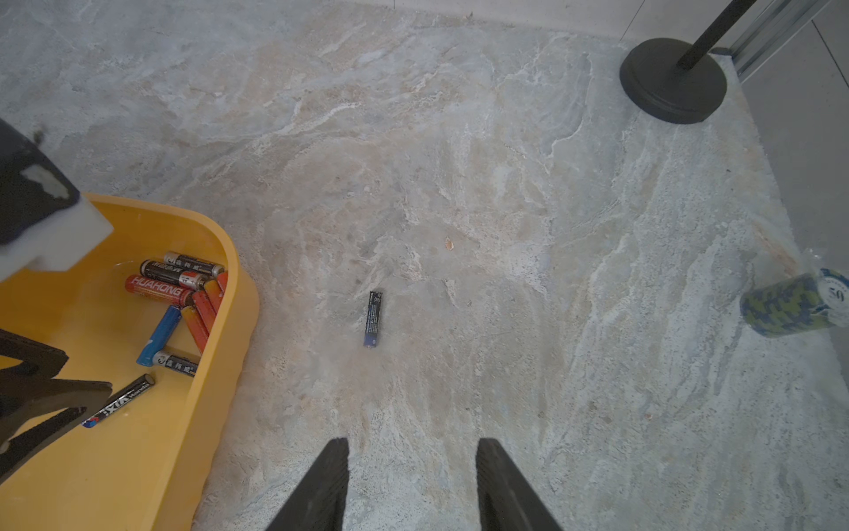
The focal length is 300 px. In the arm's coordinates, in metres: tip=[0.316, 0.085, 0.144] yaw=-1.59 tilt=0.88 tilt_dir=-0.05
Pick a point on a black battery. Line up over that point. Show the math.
Black battery: at (372, 317)
Spot straight below the gripper: (407, 433)
Gap right in the picture ~ -0.028 m
Gap up in the picture ~ 0.077 m
Picture right, in the arm's axes = (cos(yaw), sin(yaw)) = (cos(-1.59), sin(-1.59)) = (-0.019, -1.000)
Picture up, in the arm's axes = (-sin(yaw), cos(yaw)) = (1.000, -0.019)
Move = gap right * picture right + gap up * picture up = -0.028 * (-0.019, -1.000) + 0.077 * (1.000, -0.019) = (0.078, 0.027) m
Target = tip + move = (0.316, 0.085) + (0.078, 0.027) = (0.394, 0.112) m
Length of the move = sqrt(0.078**2 + 0.027**2) = 0.083 m
Lined up already (within 0.02 m)? 0.083 >= 0.02, so no
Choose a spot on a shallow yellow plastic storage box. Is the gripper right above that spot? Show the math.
Shallow yellow plastic storage box: at (119, 476)
Spot straight below the gripper: (407, 433)
Gap right in the picture ~ -0.196 m
Gap up in the picture ~ -0.027 m
Picture right, in the arm's axes = (cos(yaw), sin(yaw)) = (cos(-1.59), sin(-1.59)) = (-0.019, -1.000)
Picture up, in the arm's axes = (-sin(yaw), cos(yaw)) = (1.000, -0.019)
Move = gap right * picture right + gap up * picture up = -0.196 * (-0.019, -1.000) + (-0.027) * (1.000, -0.019) = (-0.023, 0.197) m
Target = tip + move = (0.316, 0.085) + (-0.023, 0.197) = (0.293, 0.282) m
Length of the move = sqrt((-0.023)**2 + 0.197**2) = 0.198 m
Lined up (within 0.02 m)? 0.198 >= 0.02, so no
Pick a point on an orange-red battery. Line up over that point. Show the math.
Orange-red battery: at (193, 319)
Spot straight below the gripper: (407, 433)
Gap right in the picture ~ -0.167 m
Gap up in the picture ~ 0.074 m
Picture right, in the arm's axes = (cos(yaw), sin(yaw)) = (cos(-1.59), sin(-1.59)) = (-0.019, -1.000)
Picture up, in the arm's axes = (-sin(yaw), cos(yaw)) = (1.000, -0.019)
Move = gap right * picture right + gap up * picture up = -0.167 * (-0.019, -1.000) + 0.074 * (1.000, -0.019) = (0.077, 0.166) m
Target = tip + move = (0.316, 0.085) + (0.077, 0.166) = (0.393, 0.251) m
Length of the move = sqrt(0.077**2 + 0.166**2) = 0.183 m
Lined up already (within 0.02 m)? 0.183 >= 0.02, so no
